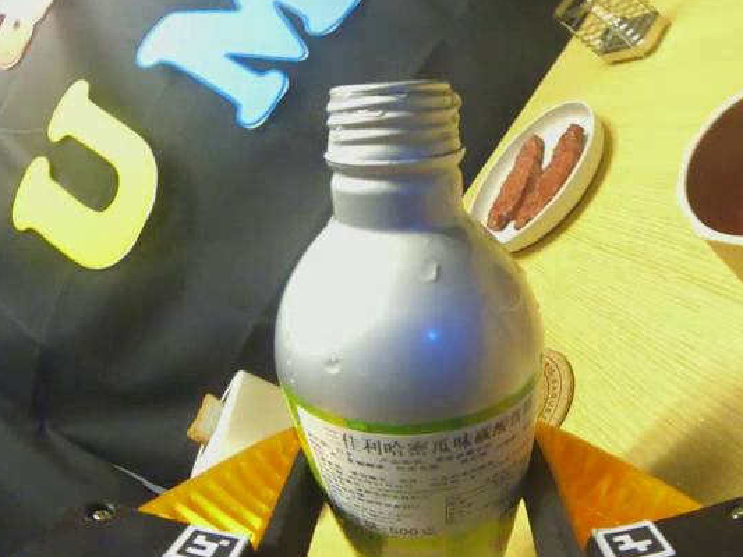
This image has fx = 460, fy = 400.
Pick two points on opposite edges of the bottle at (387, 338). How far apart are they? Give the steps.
Actual size ≈ 5.7 cm
Edges: (275, 338), (541, 338)
Apparent size = 541 − 275 = 266 px
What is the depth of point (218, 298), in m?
0.693
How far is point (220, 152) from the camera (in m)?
0.659
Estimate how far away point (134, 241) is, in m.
0.650
